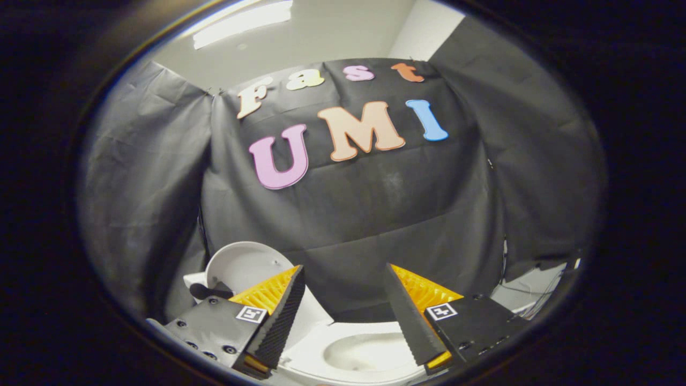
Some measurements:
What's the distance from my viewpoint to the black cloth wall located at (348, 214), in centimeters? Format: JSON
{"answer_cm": 70.7}
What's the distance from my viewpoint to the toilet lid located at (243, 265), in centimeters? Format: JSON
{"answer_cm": 37.4}
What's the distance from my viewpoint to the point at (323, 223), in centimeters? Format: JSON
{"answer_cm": 70.7}
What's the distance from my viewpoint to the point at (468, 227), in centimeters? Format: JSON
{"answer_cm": 67.0}
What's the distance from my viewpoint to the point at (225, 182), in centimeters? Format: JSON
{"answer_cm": 74.7}
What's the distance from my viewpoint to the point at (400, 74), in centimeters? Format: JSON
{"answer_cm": 74.8}
